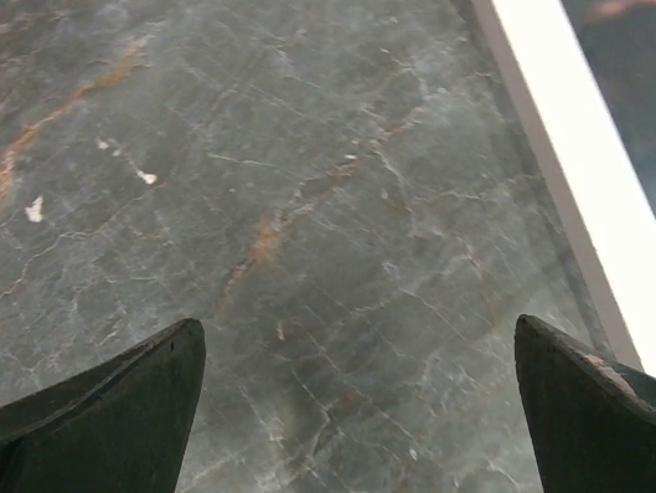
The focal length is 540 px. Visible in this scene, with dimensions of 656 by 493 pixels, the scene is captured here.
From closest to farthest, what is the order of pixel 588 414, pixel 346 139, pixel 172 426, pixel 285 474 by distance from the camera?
pixel 588 414 < pixel 172 426 < pixel 285 474 < pixel 346 139

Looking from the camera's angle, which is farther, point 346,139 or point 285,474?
point 346,139

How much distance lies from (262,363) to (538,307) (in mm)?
116

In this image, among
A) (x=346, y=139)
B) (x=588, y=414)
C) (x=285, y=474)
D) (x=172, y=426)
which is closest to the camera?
(x=588, y=414)

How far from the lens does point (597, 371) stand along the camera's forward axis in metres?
0.10

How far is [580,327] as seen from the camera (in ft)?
0.70

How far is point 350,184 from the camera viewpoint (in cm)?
22.8

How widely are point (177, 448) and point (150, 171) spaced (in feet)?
0.45

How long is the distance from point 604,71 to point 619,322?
107mm

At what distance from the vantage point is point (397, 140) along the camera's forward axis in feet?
0.76

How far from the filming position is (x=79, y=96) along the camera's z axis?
9.35 inches

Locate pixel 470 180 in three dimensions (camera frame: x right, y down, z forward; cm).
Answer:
(6.1, -2.8, 22.6)

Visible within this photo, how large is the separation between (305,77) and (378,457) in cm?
16.2

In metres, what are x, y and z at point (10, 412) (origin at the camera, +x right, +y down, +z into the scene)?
(-0.050, 0.026, 0.087)

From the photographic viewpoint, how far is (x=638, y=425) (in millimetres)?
78

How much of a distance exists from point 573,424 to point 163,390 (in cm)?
8.6

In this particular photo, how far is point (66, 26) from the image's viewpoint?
24.3 cm

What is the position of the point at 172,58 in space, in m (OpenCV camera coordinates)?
(-0.067, -0.081, 0.239)

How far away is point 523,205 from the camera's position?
224 mm

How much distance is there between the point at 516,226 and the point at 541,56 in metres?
0.07

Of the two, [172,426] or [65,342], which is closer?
[172,426]

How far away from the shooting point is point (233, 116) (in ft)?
0.77
